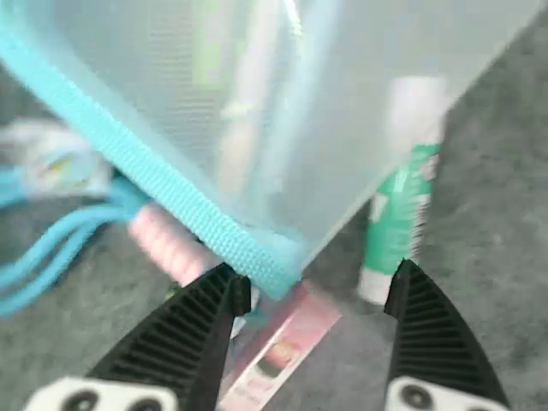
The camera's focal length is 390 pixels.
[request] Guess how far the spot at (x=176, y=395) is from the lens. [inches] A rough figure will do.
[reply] 3
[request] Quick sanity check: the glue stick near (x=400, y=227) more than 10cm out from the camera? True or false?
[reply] True.
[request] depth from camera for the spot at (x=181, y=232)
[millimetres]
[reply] 151
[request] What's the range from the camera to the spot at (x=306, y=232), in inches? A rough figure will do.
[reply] 6
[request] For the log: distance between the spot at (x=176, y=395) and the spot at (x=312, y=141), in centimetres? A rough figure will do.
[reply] 10
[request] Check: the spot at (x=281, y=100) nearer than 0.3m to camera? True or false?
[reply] True.
